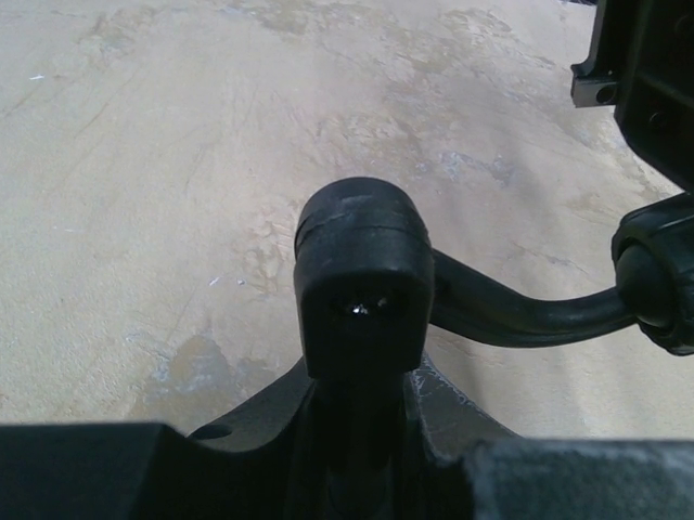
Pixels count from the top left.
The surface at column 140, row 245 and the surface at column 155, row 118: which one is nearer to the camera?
The surface at column 140, row 245.
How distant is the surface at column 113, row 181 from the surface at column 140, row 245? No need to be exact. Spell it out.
Five centimetres.
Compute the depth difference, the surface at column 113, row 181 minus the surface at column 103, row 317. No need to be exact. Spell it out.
Five centimetres.
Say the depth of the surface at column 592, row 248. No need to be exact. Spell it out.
Twenty-nine centimetres.
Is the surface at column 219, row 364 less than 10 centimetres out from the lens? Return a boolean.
False
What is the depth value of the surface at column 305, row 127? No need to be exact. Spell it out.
Thirty-three centimetres.
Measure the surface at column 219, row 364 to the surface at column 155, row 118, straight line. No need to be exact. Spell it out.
Nineteen centimetres.
